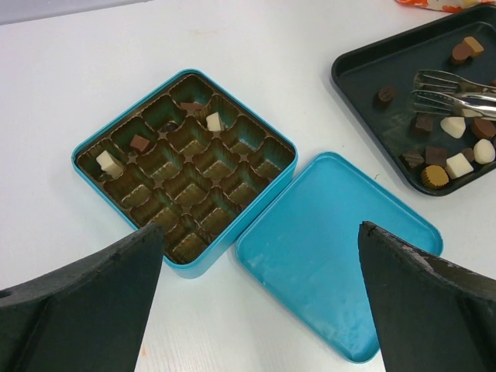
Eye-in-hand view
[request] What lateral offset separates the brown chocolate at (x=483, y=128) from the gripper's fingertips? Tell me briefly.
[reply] 30.1 centimeters to the right, more or less.
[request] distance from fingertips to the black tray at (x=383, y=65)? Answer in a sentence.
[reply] It measures 44.9 centimeters.
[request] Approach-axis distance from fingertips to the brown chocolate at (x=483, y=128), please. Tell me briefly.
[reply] 26.4 centimeters.
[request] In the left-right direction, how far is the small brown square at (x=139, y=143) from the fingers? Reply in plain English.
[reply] 13.8 centimeters to the left to line up with the small brown square at (x=139, y=143).
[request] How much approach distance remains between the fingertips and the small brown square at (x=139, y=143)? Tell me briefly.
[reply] Close to 19.9 centimeters.
